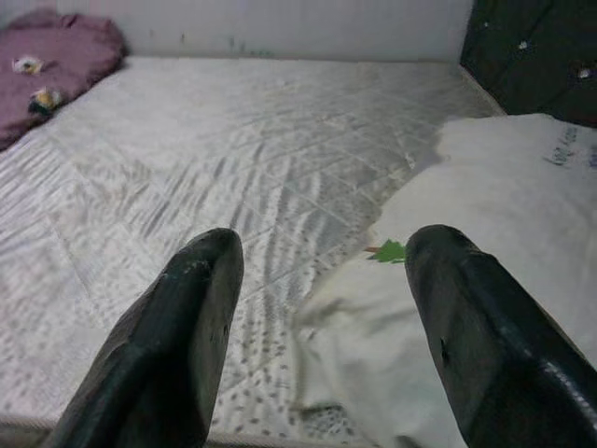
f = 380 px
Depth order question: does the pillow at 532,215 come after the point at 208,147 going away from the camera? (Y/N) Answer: N
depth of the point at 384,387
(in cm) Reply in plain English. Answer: Estimated at 36.1 centimetres.
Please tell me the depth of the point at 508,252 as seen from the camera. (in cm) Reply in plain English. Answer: Depth: 37.8 centimetres.
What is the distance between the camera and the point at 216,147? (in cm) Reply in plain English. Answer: I'd say 87.0 centimetres.
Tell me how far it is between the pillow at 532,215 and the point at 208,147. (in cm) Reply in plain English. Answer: About 67.2 centimetres, straight-line.
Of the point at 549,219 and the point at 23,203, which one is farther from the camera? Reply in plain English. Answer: The point at 23,203 sits farther back.
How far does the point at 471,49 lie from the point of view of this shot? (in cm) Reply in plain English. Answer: Close to 125.0 centimetres.
